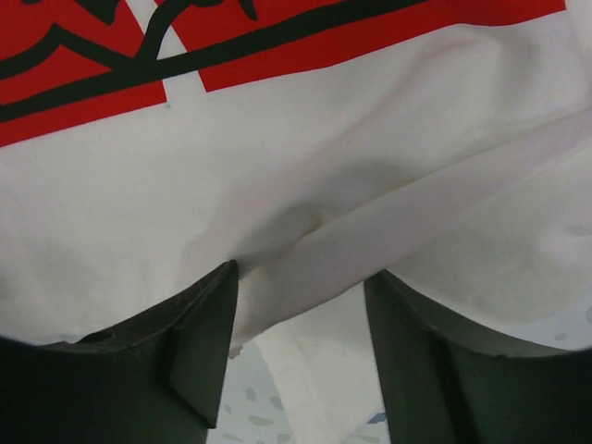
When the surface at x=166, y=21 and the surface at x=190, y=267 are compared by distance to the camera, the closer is the surface at x=166, y=21.
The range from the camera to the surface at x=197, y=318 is 9.3 cm.
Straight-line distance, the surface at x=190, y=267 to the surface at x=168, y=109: 8.0 cm.
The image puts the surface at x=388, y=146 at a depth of 13.6 cm.
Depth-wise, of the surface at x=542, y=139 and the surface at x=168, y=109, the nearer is the surface at x=542, y=139.
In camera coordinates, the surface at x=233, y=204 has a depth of 16.7 cm.
